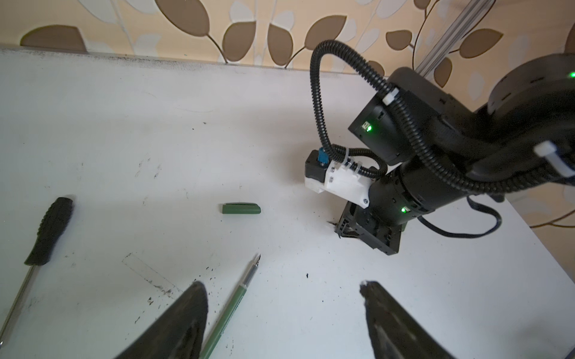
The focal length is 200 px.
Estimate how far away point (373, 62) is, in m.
0.64
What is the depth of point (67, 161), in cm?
28.5
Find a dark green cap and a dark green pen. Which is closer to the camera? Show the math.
Dark green cap: at (241, 208), depth ≈ 30.7 cm
Dark green pen: at (237, 298), depth ≈ 25.2 cm
Depths: 25.2 < 30.7
Answer: dark green pen
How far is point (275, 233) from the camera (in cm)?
31.4
